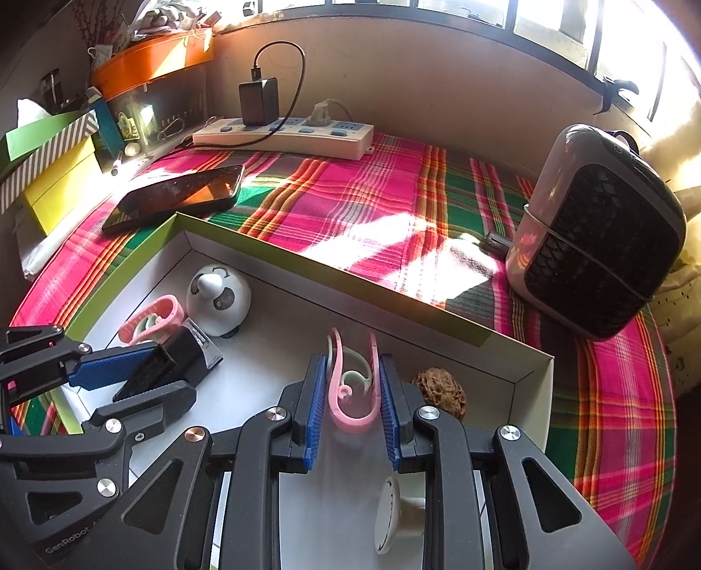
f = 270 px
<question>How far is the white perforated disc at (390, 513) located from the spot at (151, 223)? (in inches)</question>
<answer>The distance is about 11.1 inches.</answer>
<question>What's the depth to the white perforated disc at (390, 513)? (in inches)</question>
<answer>Estimated at 3.5 inches.</answer>
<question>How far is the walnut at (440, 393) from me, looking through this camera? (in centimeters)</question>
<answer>9.9 centimeters.</answer>
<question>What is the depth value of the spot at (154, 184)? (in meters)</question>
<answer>About 0.229 meters.</answer>
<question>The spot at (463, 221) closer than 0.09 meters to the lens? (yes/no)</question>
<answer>no</answer>
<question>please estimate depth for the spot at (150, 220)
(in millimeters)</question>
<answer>195 millimeters from the camera.</answer>
